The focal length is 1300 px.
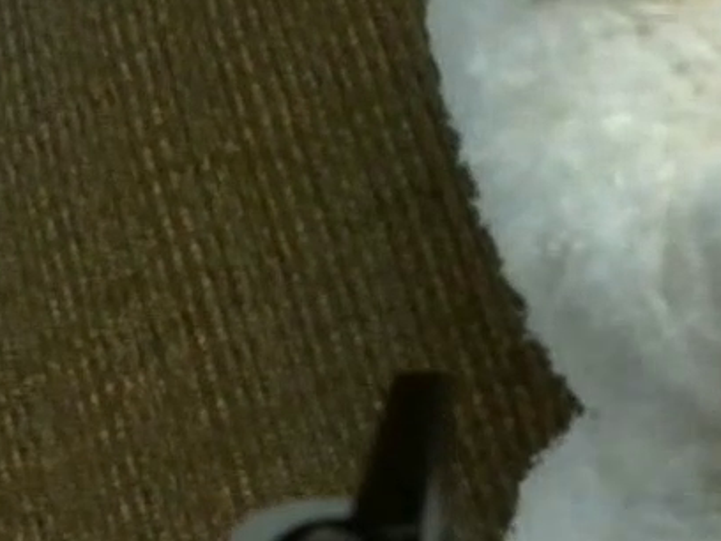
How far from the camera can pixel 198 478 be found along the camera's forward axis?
0.236 m

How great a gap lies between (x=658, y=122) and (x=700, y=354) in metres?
0.032

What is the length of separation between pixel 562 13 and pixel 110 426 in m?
0.120

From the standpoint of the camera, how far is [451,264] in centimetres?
22.4

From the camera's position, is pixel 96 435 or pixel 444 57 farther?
pixel 96 435

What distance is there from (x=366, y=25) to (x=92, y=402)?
86mm

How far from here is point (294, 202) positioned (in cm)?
23.9

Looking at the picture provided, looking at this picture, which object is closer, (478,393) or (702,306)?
(702,306)

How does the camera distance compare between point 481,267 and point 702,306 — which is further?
point 481,267

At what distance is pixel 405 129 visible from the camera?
233 mm

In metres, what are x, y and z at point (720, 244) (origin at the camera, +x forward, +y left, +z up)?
(0.154, -0.044, 0.003)

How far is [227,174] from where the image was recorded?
0.807ft

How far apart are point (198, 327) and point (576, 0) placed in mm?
101

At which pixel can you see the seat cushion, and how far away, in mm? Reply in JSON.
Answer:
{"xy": [119, 177], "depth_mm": 256}

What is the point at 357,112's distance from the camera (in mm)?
238

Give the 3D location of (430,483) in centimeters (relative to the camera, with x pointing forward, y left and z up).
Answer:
(13.1, -0.7, -2.1)

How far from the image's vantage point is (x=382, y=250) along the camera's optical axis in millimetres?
230

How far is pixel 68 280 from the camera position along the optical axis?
25.7 centimetres
